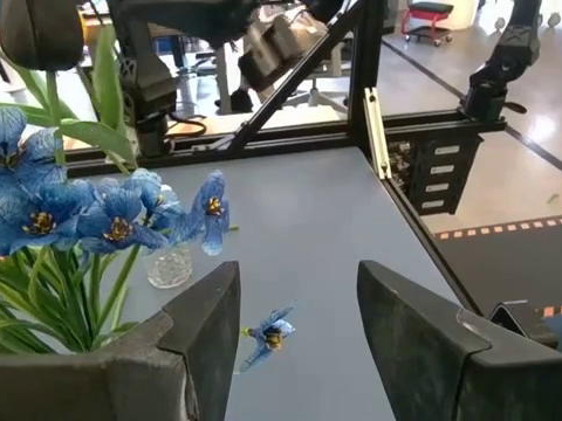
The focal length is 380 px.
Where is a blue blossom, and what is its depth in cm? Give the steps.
Pixel: (206, 220)
Edge pixels: (198, 234), (221, 173)
Apparent span = sqrt((221 - 198)**2 + (234 - 173)**2) = 65 px
Physical span ~ 3.0 cm
Distance = focal length * physical span / apparent span = 380 * 3.0 / 65 = 17.5 cm
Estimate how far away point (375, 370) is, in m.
0.353
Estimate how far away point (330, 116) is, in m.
0.746
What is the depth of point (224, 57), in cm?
204.3
